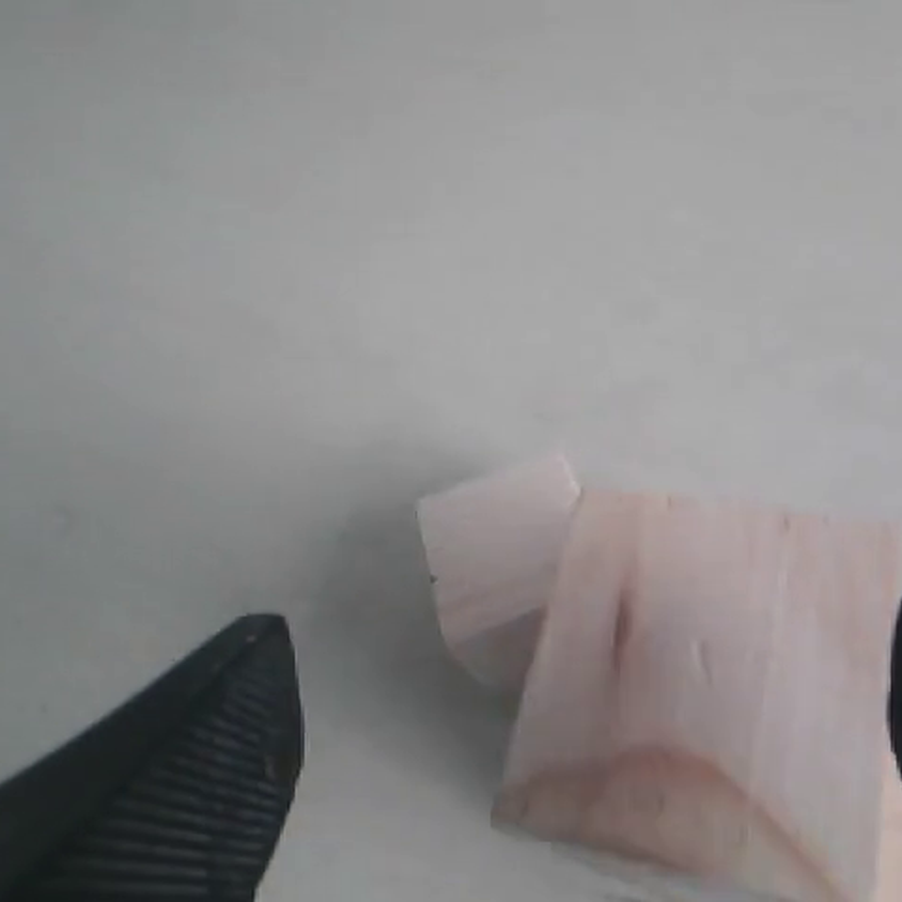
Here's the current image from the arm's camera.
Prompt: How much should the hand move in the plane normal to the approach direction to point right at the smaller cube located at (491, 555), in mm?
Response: 25 mm to the left, 58 mm down

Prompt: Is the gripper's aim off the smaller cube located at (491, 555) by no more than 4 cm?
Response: no

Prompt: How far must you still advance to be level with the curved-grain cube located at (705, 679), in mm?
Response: 24 mm

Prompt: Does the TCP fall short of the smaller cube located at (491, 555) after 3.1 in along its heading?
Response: yes

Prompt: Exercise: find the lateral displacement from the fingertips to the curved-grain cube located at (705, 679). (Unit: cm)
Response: 2 cm to the right

